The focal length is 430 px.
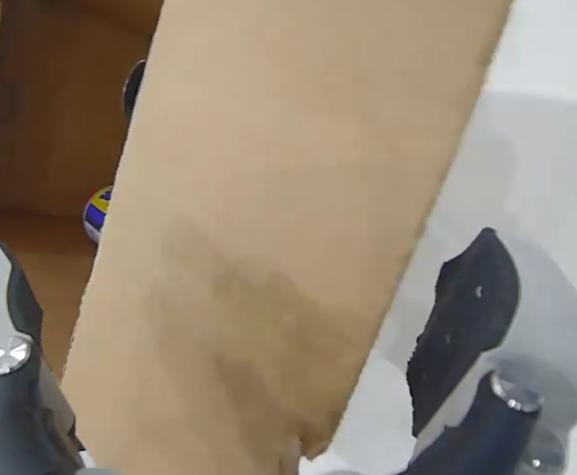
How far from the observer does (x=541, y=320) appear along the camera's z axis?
0.252 ft

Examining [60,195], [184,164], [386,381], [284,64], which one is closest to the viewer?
[284,64]

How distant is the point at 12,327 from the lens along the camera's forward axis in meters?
0.084

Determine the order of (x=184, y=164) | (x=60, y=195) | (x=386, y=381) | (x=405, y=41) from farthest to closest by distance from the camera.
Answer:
(x=60, y=195) → (x=386, y=381) → (x=184, y=164) → (x=405, y=41)

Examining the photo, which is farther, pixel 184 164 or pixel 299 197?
pixel 184 164

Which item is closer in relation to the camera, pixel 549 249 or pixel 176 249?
pixel 176 249

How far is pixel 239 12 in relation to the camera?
0.405 ft

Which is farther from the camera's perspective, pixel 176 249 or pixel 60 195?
pixel 60 195

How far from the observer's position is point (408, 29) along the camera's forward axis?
90 millimetres

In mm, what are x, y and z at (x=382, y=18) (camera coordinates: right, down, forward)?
(21, -49, 94)

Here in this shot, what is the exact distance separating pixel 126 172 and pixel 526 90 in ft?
0.646

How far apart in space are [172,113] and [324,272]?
80 millimetres

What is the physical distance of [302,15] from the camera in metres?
0.109

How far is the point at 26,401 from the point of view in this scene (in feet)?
0.233

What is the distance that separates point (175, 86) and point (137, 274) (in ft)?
0.222

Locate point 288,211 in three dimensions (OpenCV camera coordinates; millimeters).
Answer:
(0, -6, 110)

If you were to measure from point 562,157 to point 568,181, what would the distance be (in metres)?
0.012

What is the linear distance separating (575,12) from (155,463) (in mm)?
267

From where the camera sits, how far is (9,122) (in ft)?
1.232

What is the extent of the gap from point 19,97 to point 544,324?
45.1cm

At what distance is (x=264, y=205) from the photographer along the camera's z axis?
11.5 cm

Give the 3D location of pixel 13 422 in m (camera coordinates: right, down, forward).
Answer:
(-0.046, 0.032, 0.067)

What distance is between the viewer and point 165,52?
146 mm
